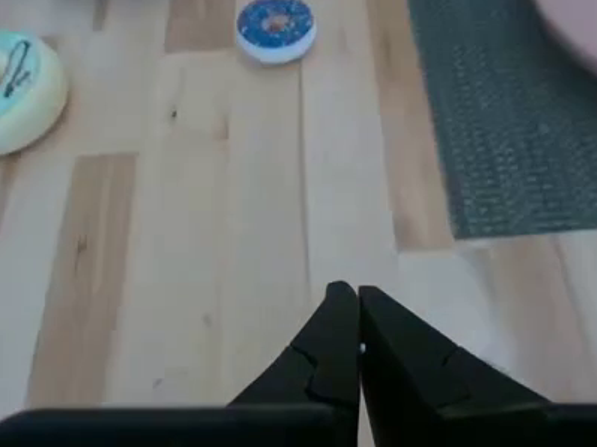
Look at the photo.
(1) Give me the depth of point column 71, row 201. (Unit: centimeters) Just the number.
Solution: 27.1
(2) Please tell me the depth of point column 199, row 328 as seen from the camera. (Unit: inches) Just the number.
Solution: 9.1
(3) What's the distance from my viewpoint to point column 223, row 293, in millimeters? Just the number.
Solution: 239
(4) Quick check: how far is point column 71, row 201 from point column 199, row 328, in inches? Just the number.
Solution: 4.2
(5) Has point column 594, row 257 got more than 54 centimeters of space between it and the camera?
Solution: no
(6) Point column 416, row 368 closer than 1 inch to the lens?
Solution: no
